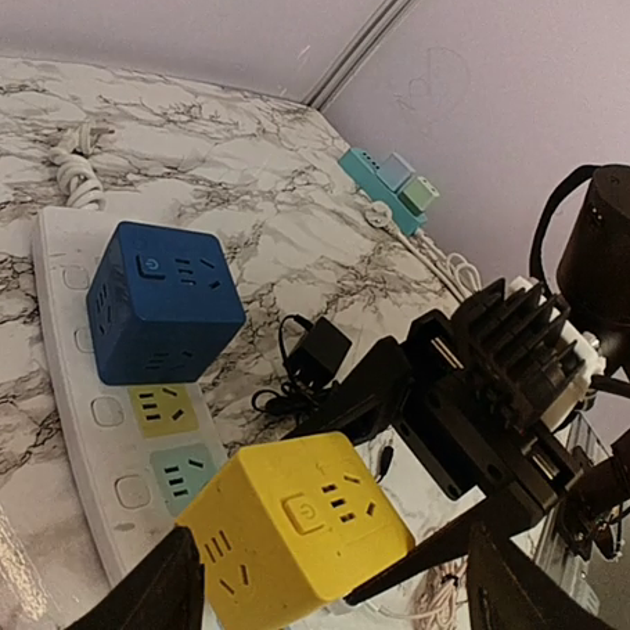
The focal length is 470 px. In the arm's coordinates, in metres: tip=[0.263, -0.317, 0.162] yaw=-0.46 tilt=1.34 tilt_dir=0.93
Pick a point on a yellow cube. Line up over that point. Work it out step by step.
Yellow cube: pixel (295, 525)
Spot straight below the gripper: (136, 616)
Error right in the picture ≈ 0.014 m
Error up in the picture ≈ 0.023 m
Picture right, in the arm's axes = (cos(yaw), sin(yaw)) = (cos(-0.46), sin(-0.46)) = (0.896, -0.444)
Picture up, in the arm's axes = (-sin(yaw), cos(yaw)) = (0.444, 0.896)
Move = error right × picture right + error up × picture up = 0.014 × (0.896, -0.444) + 0.023 × (0.444, 0.896) = (0.023, 0.014) m
Goal = tip + move = (0.263, -0.317) + (0.023, 0.014) = (0.286, -0.303) m
Distance to move = √(0.023² + 0.014²) = 0.027 m
Already lined up (within 0.02 m)? 0.027 ≥ 0.02, so no
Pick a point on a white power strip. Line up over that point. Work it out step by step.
White power strip: pixel (132, 436)
Spot straight below the gripper: (136, 616)
Error right in the picture ≈ -0.028 m
Error up in the picture ≈ 0.080 m
Picture right, in the arm's axes = (cos(yaw), sin(yaw)) = (cos(-0.46), sin(-0.46)) = (0.896, -0.444)
Picture up, in the arm's axes = (-sin(yaw), cos(yaw)) = (0.444, 0.896)
Move = error right × picture right + error up × picture up = -0.028 × (0.896, -0.444) + 0.080 × (0.444, 0.896) = (0.010, 0.084) m
Goal = tip + move = (0.263, -0.317) + (0.010, 0.084) = (0.273, -0.233) m
Distance to move = √(0.010² + 0.084²) = 0.085 m
Already lined up (within 0.02 m)? 0.085 ≥ 0.02, so no
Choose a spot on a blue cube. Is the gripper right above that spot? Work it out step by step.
Blue cube: pixel (165, 310)
Spot straight below the gripper: (136, 616)
Error right in the picture ≈ -0.041 m, after correcting for the viewing angle (in raw pixels, the point is right of the landing spot)
Error up in the picture ≈ 0.112 m
Picture right, in the arm's axes = (cos(yaw), sin(yaw)) = (cos(-0.46), sin(-0.46)) = (0.896, -0.444)
Picture up, in the arm's axes = (-sin(yaw), cos(yaw)) = (0.444, 0.896)
Move = error right × picture right + error up × picture up = -0.041 × (0.896, -0.444) + 0.112 × (0.444, 0.896) = (0.013, 0.119) m
Goal = tip + move = (0.263, -0.317) + (0.013, 0.119) = (0.276, -0.198) m
Distance to move = √(0.013² + 0.119²) = 0.120 m
Lined up (within 0.02 m)? 0.120 ≥ 0.02, so no
